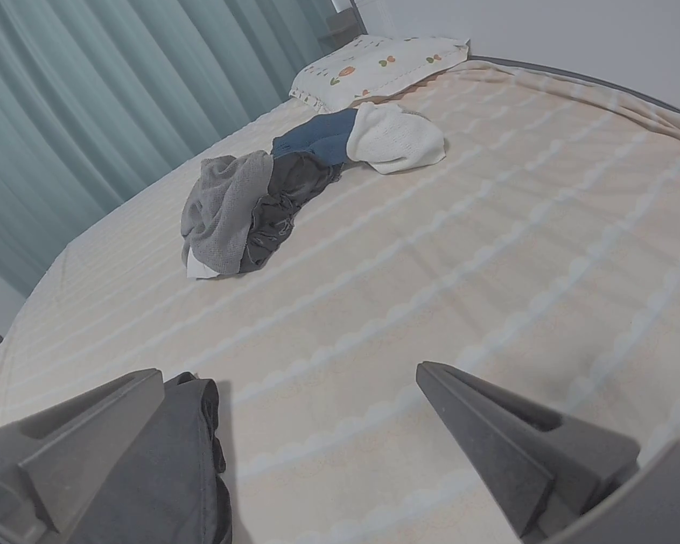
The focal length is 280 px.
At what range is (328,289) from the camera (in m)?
0.335

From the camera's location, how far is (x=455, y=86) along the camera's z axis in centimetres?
56.5

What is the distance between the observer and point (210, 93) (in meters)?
1.183

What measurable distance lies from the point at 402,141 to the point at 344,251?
18.8 cm

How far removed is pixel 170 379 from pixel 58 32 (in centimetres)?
185.5

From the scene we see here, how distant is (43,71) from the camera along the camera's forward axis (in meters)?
0.714

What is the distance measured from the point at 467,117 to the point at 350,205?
29.5 cm

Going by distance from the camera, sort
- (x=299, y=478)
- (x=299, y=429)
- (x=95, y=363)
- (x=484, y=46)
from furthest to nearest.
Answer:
(x=484, y=46) → (x=95, y=363) → (x=299, y=429) → (x=299, y=478)

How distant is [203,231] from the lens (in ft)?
1.299

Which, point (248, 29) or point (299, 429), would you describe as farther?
point (248, 29)

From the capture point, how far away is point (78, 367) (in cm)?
39.1

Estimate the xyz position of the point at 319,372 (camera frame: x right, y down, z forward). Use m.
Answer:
(-0.018, 0.099, 0.271)

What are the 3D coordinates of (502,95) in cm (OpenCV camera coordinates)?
(35.0, -34.1, 47.5)

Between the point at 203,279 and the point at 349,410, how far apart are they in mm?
326

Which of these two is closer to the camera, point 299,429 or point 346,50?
point 299,429

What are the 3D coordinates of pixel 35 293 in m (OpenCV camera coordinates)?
(-1.426, 0.168, 0.846)

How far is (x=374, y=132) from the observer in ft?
1.275

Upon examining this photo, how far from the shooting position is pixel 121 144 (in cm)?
117.0

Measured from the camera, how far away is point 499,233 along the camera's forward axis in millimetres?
293

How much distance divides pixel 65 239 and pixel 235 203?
204.4 cm

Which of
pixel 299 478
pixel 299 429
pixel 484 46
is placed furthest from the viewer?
pixel 484 46

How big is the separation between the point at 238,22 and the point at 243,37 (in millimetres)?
86

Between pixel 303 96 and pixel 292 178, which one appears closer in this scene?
pixel 292 178
